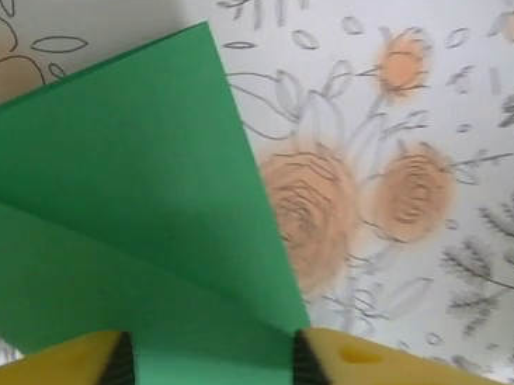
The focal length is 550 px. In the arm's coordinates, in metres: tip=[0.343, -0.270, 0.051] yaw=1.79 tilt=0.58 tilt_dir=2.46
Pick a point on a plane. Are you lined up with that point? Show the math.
Plane: at (86, 194)
Going straight down, the gripper lands at: (138, 287)
Error right in the image ≈ -0.013 m
Error up in the image ≈ 0.024 m
Image right, in the arm's axes = (cos(yaw), sin(yaw)) = (cos(1.79), sin(1.79)) = (-0.217, 0.976)
Image up, in the arm's axes = (-sin(yaw), cos(yaw)) = (-0.976, -0.217)
Move = error right × image right + error up × image up = -0.013 × (-0.217, 0.976) + 0.024 × (-0.976, -0.217) = (-0.021, -0.018) m
New position = tip + move = (0.343, -0.270) + (-0.021, -0.018) = (0.322, -0.288) m
Distance to move = √((-0.021)² + (-0.018)²) = 0.028 m
Lined up (within 0.02 m)? 0.028 ≥ 0.02, so no
